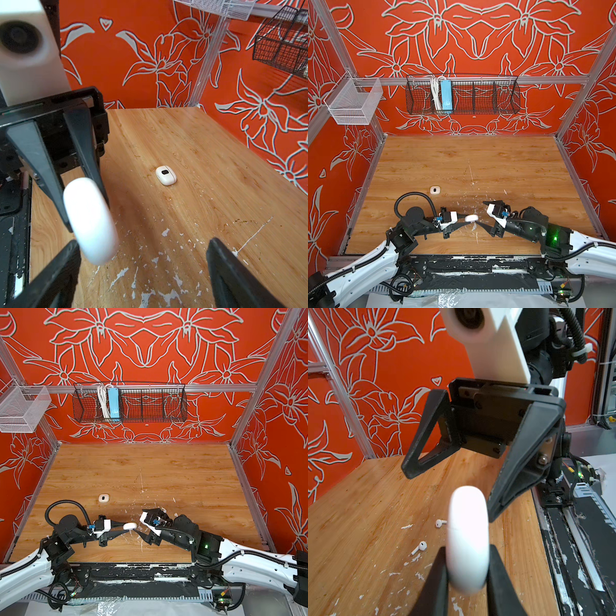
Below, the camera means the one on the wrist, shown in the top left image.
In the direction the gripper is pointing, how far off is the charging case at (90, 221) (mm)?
6
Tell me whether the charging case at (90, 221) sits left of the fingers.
Yes.
